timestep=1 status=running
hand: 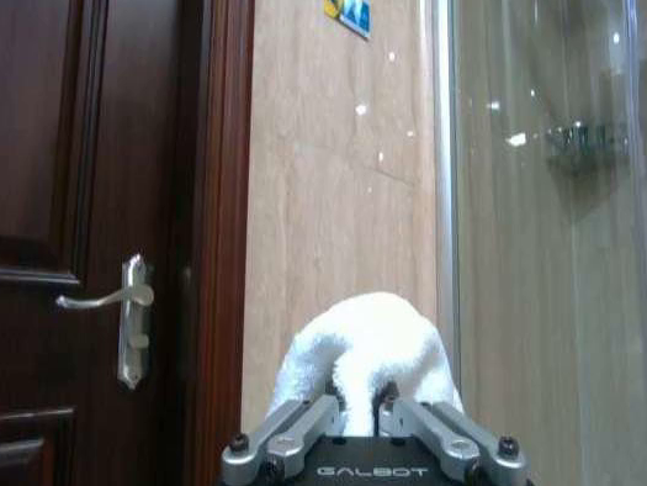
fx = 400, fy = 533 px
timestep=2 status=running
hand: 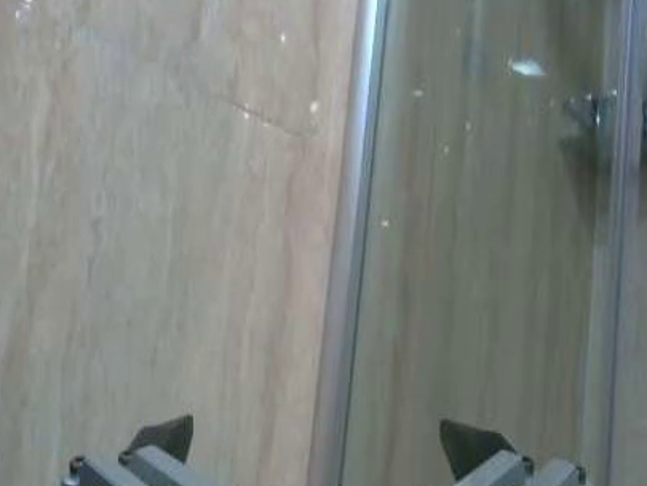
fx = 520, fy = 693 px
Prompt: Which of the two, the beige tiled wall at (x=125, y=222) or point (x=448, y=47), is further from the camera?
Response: point (x=448, y=47)

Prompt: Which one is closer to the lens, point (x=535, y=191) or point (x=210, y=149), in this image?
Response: point (x=210, y=149)

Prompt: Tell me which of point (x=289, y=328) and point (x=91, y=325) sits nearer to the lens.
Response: point (x=91, y=325)

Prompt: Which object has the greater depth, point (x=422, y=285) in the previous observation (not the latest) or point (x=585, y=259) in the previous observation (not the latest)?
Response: point (x=422, y=285) in the previous observation (not the latest)

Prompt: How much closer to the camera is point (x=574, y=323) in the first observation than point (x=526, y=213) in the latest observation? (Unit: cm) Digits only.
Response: 45.3

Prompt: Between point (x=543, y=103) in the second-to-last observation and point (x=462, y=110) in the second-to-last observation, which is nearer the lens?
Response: point (x=543, y=103) in the second-to-last observation

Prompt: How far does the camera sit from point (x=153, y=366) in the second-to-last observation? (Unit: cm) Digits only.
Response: 61.1

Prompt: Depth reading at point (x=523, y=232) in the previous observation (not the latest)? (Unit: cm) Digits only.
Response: 78.7

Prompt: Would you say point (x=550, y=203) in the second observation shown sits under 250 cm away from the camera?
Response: yes

